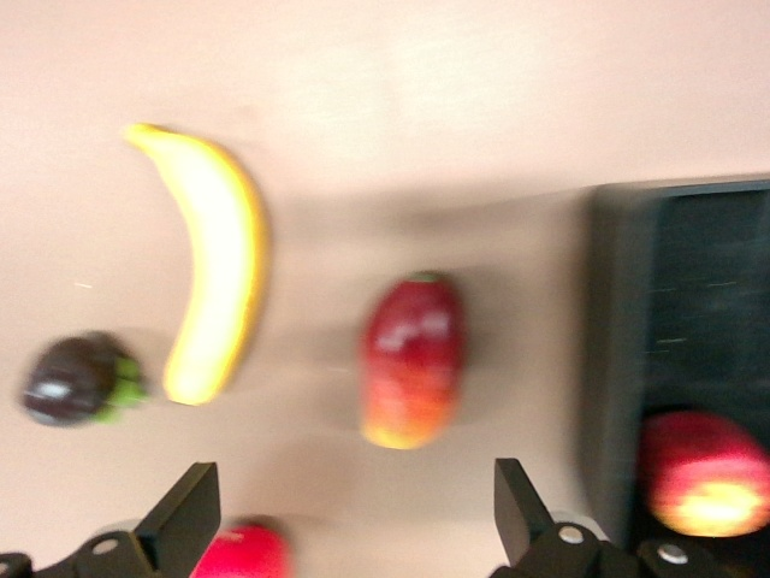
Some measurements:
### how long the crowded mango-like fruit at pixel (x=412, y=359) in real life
112 mm

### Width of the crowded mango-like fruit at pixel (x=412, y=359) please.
64 mm

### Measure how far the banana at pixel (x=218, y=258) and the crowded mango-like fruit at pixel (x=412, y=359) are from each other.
133 mm

